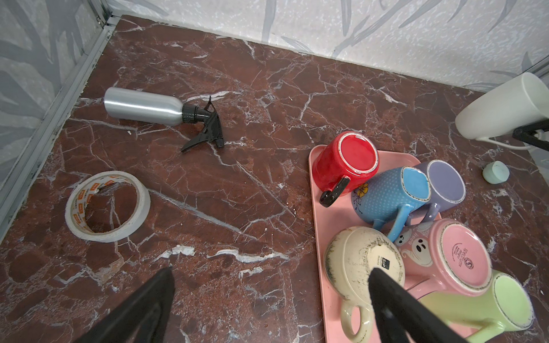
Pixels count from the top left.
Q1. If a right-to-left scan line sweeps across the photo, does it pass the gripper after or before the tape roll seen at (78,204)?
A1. Before.

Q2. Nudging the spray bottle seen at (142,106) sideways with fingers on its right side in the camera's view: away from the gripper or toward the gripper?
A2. Away from the gripper.

